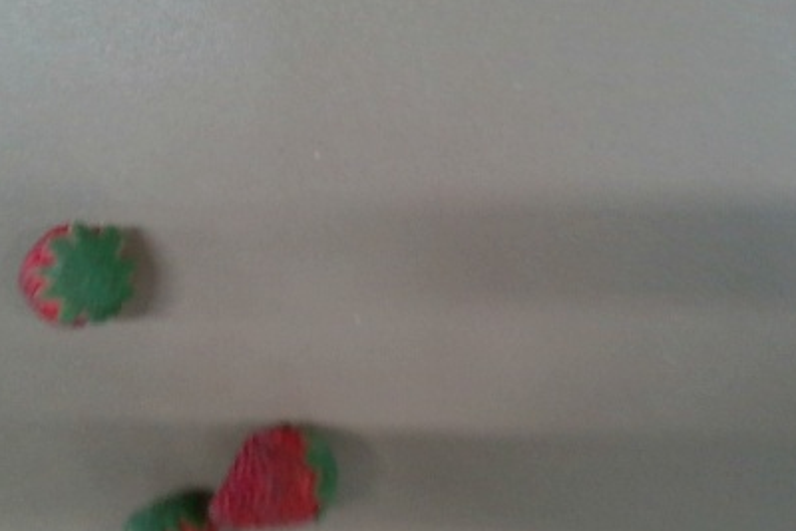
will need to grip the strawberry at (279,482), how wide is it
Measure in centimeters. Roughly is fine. 3
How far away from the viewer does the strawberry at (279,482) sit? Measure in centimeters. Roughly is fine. 23
